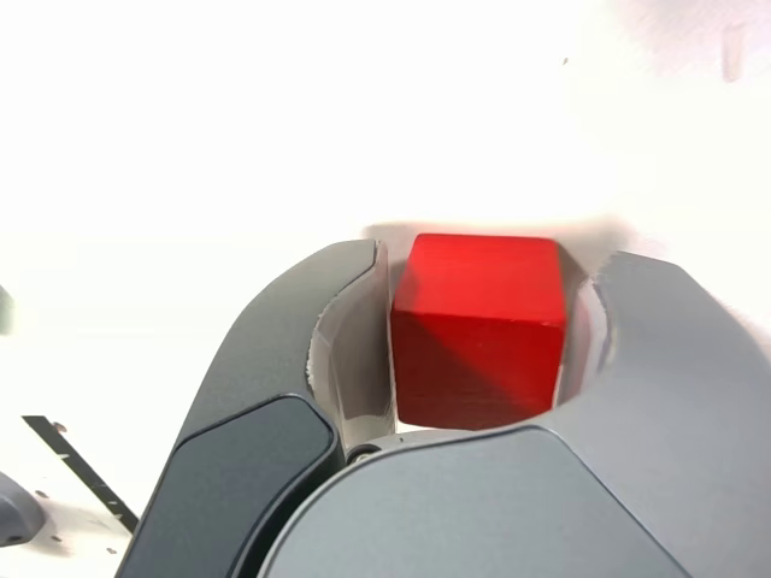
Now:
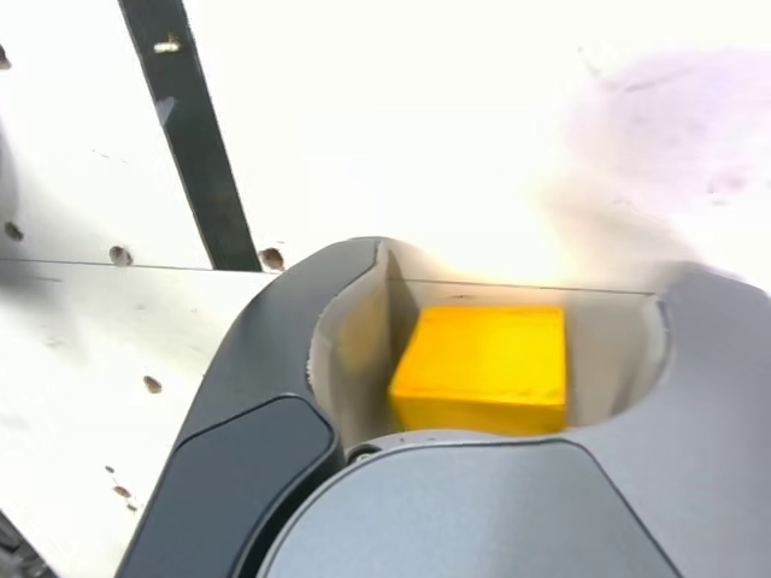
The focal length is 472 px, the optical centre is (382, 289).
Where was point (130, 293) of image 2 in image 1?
[119, 562]
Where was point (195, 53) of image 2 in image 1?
[125, 506]
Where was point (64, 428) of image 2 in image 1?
out of view
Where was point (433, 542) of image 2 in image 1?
moved
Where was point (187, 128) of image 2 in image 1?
[128, 521]
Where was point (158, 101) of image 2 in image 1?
[114, 514]
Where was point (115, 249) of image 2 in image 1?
[107, 548]
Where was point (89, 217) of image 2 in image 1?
[93, 538]
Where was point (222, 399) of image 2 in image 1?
on the gripper
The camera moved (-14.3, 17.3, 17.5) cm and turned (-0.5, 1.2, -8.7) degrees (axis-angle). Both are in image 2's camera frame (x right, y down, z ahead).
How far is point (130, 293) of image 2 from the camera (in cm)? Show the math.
In image 1: (119, 562)
Lens distortion: small
With the camera's turn undone = (119, 562) rotated by (0.5, -1.2, 8.7) degrees = (69, 516)
Shift in y = 516 - 293 = 223 px
Pixels from centre = 516 - 289 = 227 px
Depth = (focal length · move down - pixels from centre · move ahead) / shift = (472 · 17.3 - 227 · 17.5) / 223 = (8165.6 - 3972.5) / 223 = 4193.1 / 223 = 18.8 cm
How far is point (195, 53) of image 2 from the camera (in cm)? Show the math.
In image 1: (125, 506)
Lens distortion: small
With the camera's turn undone = (125, 506) rotated by (0.5, -1.2, 8.7) degrees = (83, 461)
Shift in y = 461 - 53 = 408 px
Pixels from centre = 461 - 289 = 172 px
Depth = (focal length · move down - pixels from centre · move ahead) / shift = (472 · 17.3 - 172 · 17.5) / 408 = (8165.6 - 3010) / 408 = 5155.6 / 408 = 12.6 cm
